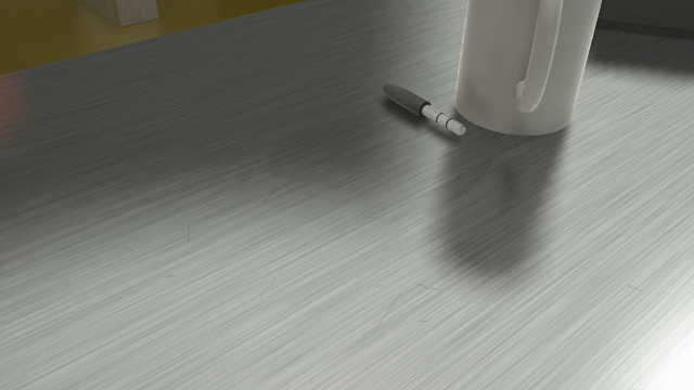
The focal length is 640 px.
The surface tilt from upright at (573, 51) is 0 deg.
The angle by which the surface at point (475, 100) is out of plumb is 0 deg.
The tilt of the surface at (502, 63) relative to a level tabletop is 90 deg.
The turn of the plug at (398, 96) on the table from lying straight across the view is 53 deg.
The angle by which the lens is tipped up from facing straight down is 55 deg.
